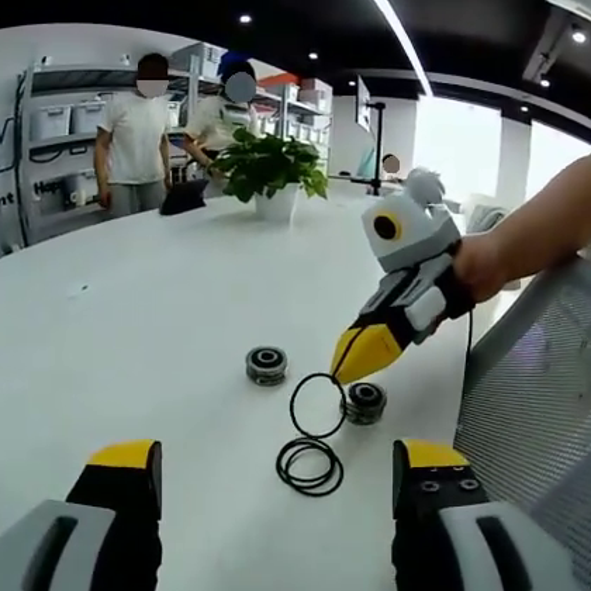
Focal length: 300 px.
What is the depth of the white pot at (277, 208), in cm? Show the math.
Actual size: about 12.0 cm
Edges: (256, 203), (294, 203)
Apparent size = 294 - 256 = 38 px
Distance from the camera = focal length * actual size / apparent size = 300 * 12.0 / 38 = 94.7 cm
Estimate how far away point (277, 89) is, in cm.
292.0
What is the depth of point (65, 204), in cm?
173.0
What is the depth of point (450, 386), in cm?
28.7
